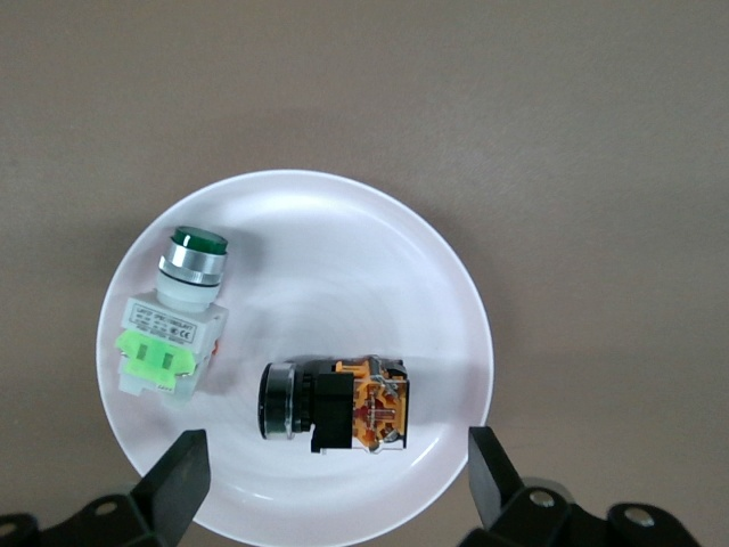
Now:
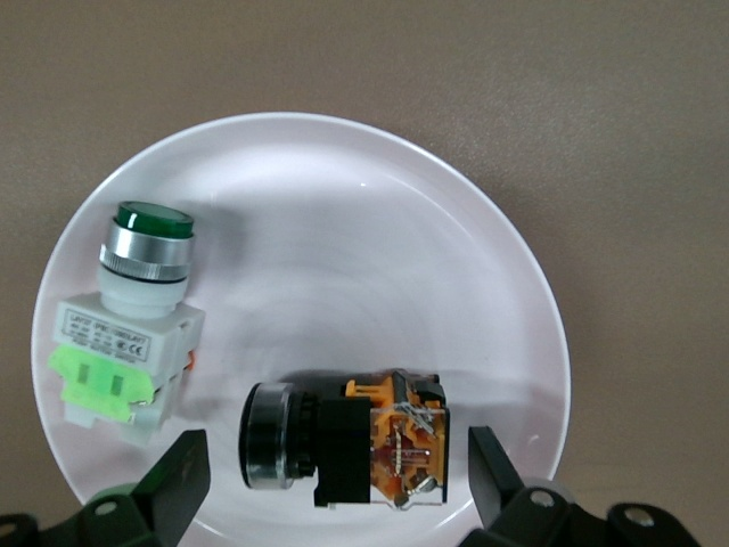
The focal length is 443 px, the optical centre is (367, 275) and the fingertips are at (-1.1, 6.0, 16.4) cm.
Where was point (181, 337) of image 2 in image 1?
[214, 327]
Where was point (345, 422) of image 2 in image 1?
[335, 389]
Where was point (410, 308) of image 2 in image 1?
[382, 309]
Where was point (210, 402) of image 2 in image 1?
[227, 380]
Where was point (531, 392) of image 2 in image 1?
[467, 371]
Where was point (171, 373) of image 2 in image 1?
[205, 354]
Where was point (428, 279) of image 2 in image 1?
[396, 289]
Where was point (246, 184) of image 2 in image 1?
[266, 217]
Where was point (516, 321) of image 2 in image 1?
[458, 321]
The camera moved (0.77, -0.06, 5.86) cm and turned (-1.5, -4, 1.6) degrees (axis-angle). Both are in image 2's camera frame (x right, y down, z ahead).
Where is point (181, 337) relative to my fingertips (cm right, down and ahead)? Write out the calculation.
Match in image 1: (214, 327)
Lens distortion: small
Without the rotation = (214, 327) rotated by (1.5, 4, -1.6) degrees = (250, 318)
Parallax in x = 250 - 181 = 69 px
Pixels from centre = 250 - 367 = -117 px
Depth = (focal length × move right - pixels from centre × move ahead) / parallax = (443 × 0.77 - (-117) × 5.86) / 69 = (341.11 - (-685.62)) / 69 = 1026.73 / 69 = 14.9 cm
Right of the camera = (x - centre x) × depth / focal length = (181 - 367) × 14.9 / 443 = -6.3 cm
Down from the camera = (y - centre y) × depth / focal length = (337 - 275) × 14.9 / 443 = 2.1 cm
From the fingertips = (right, down, depth) - fingertips = (-6.3, 2.1, 14.9) - (-1.1, 6.0, 16.4) = (-5.2, -3.9, -1.5) cm
Is that point where the fingertips would close? no
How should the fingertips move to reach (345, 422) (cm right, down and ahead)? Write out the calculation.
Match in image 1: (335, 389)
Lens distortion: small
Without the rotation = (335, 389) rotated by (1.5, 4, -1.6) degrees = (369, 377)
Parallax in y = 377 - 422 = -45 px
Pixels from centre = 377 - 275 = 102 px
Depth = (focal length × move down - pixels from centre × move ahead) / parallax = (443 × (-0.06) - 102 × 5.86) / (-45) = (-26.58 - 597.72) / (-45) = -624.3 / (-45) = 13.9 cm
Right of the camera = (x - centre x) × depth / focal length = (345 - 367) × 13.9 / 443 = -0.7 cm
Down from the camera = (y - centre y) × depth / focal length = (422 - 275) × 13.9 / 443 = 4.6 cm
From the fingertips = (right, down, depth) - fingertips = (-0.7, 4.6, 13.9) - (-1.1, 6.0, 16.4) = (0.4, -1.4, -2.5) cm
Is that point where the fingertips would close? maybe
